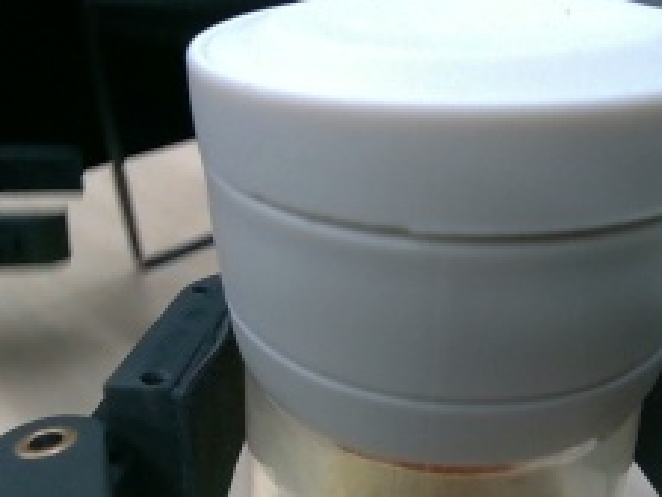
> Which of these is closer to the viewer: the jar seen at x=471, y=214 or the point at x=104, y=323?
the jar seen at x=471, y=214
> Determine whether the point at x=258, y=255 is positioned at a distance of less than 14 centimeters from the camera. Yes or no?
yes
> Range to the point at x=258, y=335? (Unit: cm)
7.2 centimeters
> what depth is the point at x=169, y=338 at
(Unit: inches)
3.3 inches
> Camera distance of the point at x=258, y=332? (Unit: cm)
7.1 centimeters
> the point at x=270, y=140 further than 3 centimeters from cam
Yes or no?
yes
